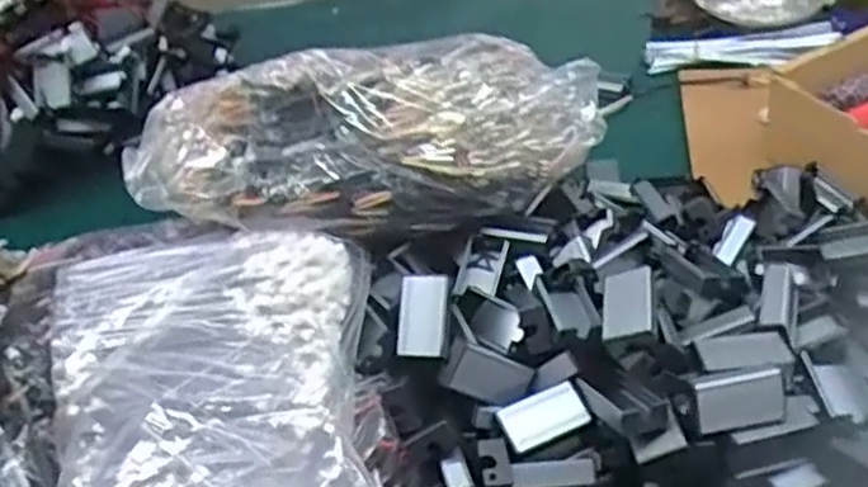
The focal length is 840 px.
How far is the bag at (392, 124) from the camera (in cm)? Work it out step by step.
Edge pixels: (120, 166), (604, 118)
Actual size ≈ 35.3 cm
Size in pixels = √((604 - 120)² + (166 - 118)²) = 486 px
Depth = focal length × actual size / size in pixels = 840 × 35.3 / 486 = 61.0 cm
